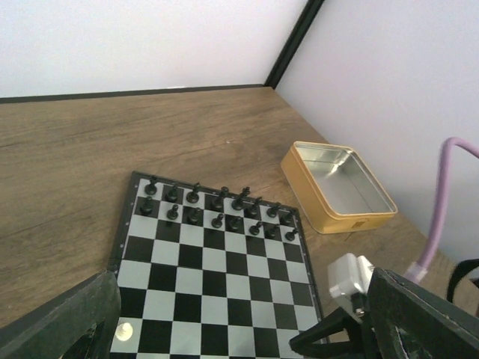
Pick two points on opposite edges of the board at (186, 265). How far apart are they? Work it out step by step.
Physical size ≈ 27.8 cm
Opposite edges: (108, 265), (310, 265)
Apparent size = 310 - 108 = 202 px
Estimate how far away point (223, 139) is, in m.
0.594
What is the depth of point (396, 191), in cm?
73.1
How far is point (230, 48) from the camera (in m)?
0.701
